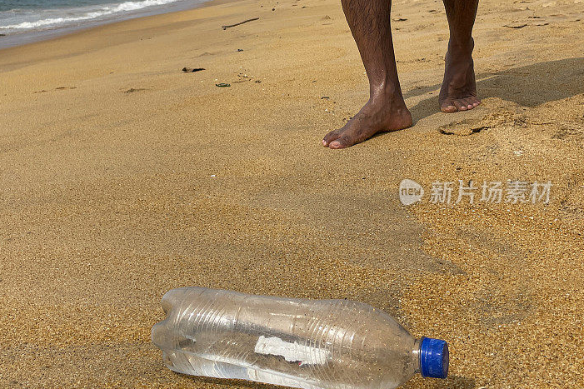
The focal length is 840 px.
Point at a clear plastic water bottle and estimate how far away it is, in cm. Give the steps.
Location: (292, 342)
Edge pixels: (154, 327), (446, 362)
Size in pixels = √((446 - 154)² + (362 - 327)²) = 294 px
Actual size ≈ 22.5 cm
Depth = focal length × actual size / size in pixels = 840 × 22.5 / 294 = 64.3 cm
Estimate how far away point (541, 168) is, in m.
0.850
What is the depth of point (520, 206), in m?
0.797
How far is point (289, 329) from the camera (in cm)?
64.7
